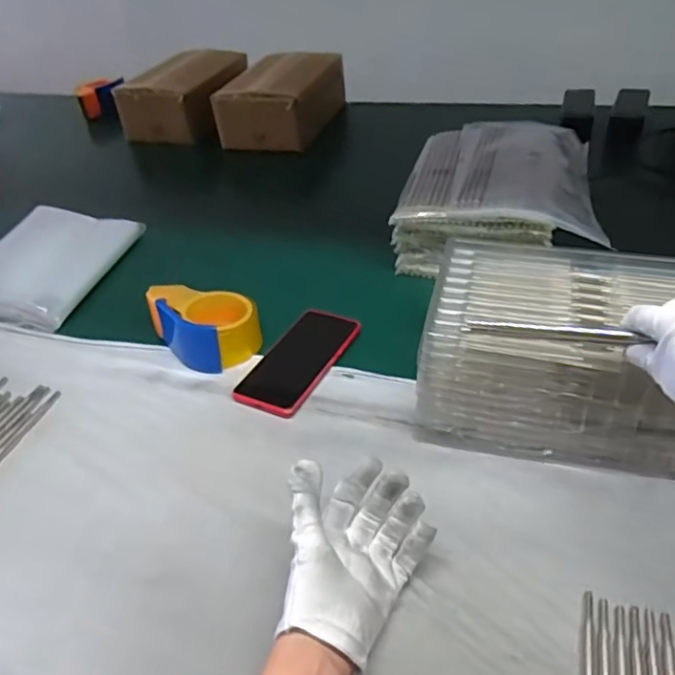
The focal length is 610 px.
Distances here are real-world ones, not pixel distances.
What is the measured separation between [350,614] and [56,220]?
72.5cm

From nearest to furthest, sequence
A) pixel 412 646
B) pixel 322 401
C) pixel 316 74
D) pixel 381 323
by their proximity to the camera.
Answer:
pixel 412 646
pixel 322 401
pixel 381 323
pixel 316 74

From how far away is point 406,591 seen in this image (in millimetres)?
460

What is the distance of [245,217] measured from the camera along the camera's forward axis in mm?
1179

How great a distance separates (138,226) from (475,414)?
62.0cm

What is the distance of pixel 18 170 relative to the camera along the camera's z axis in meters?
1.320

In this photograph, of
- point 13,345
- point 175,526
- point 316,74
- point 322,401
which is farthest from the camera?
point 316,74

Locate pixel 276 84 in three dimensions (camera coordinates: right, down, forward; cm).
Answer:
(-10.8, -45.0, 107.9)

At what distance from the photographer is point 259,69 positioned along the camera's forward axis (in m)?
1.144

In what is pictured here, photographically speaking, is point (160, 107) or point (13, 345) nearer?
point (13, 345)

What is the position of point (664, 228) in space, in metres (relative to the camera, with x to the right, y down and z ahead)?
(0.435, -0.144, 0.806)

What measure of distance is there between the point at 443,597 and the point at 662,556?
0.568 feet

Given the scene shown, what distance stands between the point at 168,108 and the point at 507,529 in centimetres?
96.9

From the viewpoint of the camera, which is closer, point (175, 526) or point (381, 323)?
point (175, 526)

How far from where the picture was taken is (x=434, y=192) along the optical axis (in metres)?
0.752

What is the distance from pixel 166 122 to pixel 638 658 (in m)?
1.103

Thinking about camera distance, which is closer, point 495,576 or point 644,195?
point 495,576

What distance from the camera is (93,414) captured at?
0.639 metres

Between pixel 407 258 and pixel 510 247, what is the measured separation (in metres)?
0.179

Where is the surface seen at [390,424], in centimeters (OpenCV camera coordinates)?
(5.2, 8.6, 59.9)

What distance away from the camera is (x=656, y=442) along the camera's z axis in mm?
503

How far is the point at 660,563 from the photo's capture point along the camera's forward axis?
1.520ft

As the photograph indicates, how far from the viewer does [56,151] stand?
1349 mm
